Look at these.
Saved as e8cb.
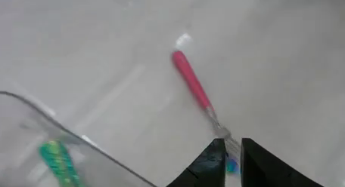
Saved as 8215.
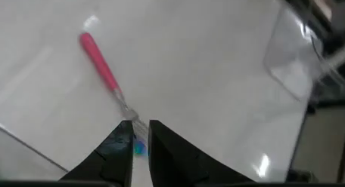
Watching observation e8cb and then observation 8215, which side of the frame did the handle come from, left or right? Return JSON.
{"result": "right"}
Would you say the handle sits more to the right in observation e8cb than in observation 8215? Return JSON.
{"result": "yes"}
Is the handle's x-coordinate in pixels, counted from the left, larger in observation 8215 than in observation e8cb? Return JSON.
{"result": "no"}
